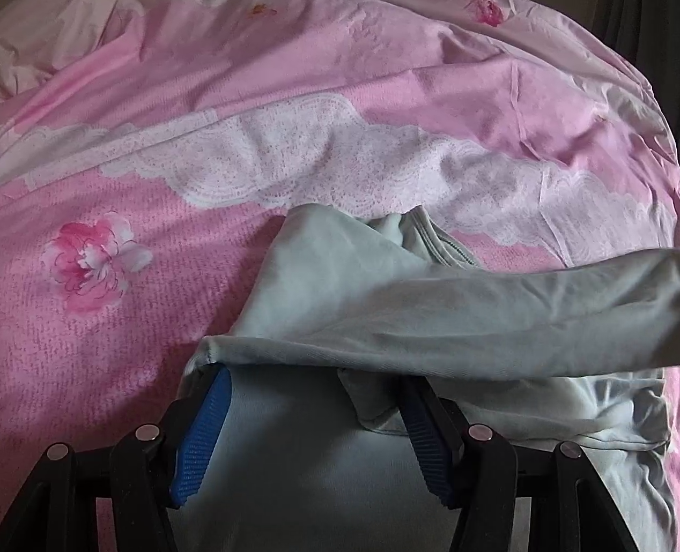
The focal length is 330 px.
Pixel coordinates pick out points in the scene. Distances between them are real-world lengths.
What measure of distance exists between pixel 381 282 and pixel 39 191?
0.250 m

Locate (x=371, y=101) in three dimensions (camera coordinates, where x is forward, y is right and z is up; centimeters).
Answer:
(28.7, 3.4, 16.8)

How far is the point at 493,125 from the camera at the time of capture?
0.318 m

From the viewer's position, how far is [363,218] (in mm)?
229

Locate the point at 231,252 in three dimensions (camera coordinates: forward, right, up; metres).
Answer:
(0.179, -0.061, 0.013)

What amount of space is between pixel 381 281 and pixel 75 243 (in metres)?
0.178

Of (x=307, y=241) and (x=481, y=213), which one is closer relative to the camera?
(x=307, y=241)

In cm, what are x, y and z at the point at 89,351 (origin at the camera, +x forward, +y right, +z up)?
(11.8, -11.5, -3.5)

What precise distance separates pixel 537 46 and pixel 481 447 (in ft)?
2.070

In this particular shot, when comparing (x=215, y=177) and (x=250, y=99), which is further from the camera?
(x=250, y=99)

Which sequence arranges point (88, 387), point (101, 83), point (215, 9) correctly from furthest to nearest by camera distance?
point (215, 9) → point (101, 83) → point (88, 387)

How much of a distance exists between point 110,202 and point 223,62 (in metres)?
0.247

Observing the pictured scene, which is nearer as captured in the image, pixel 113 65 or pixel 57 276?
pixel 57 276

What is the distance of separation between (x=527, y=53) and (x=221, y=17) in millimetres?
490

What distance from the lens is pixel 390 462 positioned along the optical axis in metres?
0.105

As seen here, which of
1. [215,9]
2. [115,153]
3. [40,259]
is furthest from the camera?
[215,9]

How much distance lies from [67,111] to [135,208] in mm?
251

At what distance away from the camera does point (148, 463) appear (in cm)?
5.8

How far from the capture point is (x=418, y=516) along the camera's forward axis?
3.65 inches

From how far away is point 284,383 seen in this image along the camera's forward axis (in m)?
0.118

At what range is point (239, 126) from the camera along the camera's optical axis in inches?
9.13

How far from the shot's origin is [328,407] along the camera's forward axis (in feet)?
0.380

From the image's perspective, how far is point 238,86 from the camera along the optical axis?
0.958ft
